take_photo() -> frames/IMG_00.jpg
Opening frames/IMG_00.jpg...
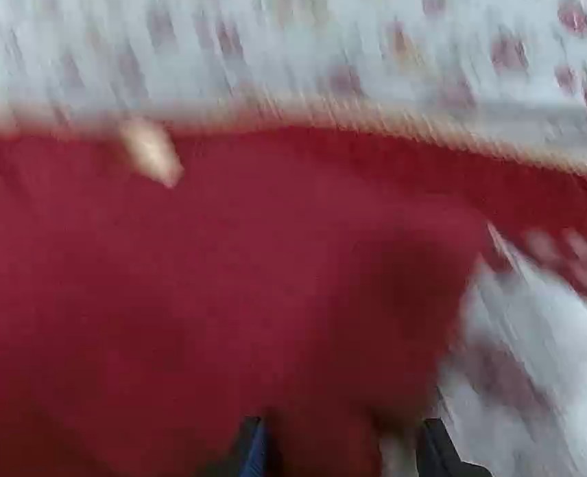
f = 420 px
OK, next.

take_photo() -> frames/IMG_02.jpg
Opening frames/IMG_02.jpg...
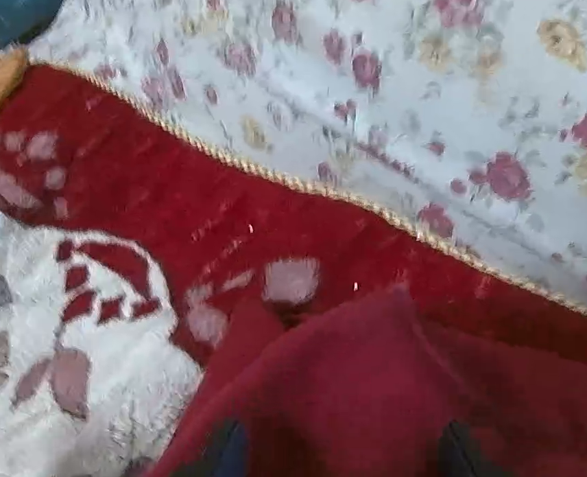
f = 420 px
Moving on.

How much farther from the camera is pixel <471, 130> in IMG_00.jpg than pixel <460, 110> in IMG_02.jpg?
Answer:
2.5 inches
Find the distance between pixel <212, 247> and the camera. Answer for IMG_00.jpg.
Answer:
8.3 inches
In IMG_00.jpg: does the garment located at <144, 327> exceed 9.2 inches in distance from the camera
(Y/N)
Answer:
N
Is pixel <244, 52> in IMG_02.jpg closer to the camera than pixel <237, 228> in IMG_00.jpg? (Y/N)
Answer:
N
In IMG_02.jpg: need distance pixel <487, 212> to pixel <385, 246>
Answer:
2.4 inches
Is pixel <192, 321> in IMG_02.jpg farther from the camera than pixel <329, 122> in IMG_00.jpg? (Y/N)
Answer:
N
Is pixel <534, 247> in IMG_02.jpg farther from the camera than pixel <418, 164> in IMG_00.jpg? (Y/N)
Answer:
N
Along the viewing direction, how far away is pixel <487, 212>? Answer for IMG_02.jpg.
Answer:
8.2 inches
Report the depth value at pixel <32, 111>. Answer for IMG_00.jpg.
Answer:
14.7 inches
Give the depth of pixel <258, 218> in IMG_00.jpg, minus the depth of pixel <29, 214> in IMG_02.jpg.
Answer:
-2.2 inches
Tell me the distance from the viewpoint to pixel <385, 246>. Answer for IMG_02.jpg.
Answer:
9.2 inches
